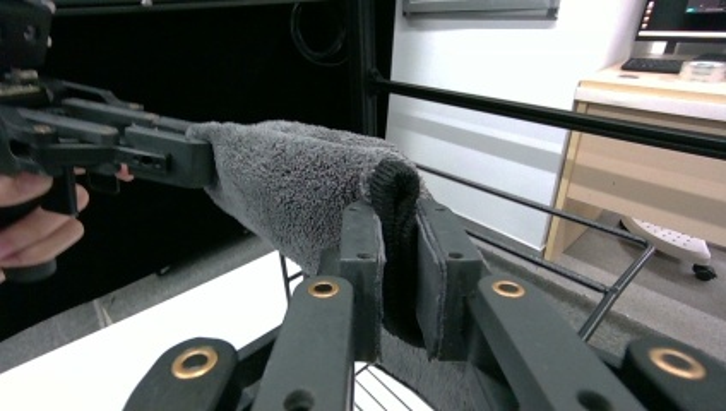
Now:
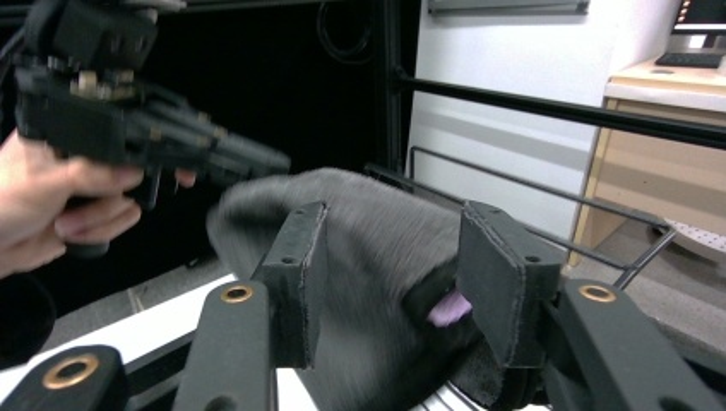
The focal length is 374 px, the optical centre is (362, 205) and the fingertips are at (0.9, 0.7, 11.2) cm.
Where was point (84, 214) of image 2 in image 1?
[11, 236]
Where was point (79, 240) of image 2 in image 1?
[13, 265]
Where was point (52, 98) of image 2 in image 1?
out of view
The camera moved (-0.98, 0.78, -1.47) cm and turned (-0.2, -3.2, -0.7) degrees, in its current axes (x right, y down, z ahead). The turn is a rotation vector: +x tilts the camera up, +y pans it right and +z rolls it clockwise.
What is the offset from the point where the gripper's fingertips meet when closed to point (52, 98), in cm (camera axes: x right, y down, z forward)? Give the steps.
Same point in image 1: out of view, so can't triangulate
Estimated depth ≈ 17.8 cm
Right of the camera = (x − centre x) × depth ÷ focal length = (52 − 362) × 17.8 ÷ 374 = -14.8 cm
Down from the camera = (y − centre y) × depth ÷ focal length = (98 − 205) × 17.8 ÷ 374 = -5.1 cm
Offset = (right, down, depth) − fingertips = (-14.8, -5.1, 17.8) − (0.9, 0.7, 11.2) = (-15.7, -5.8, 6.6) cm
Between the fingers? no
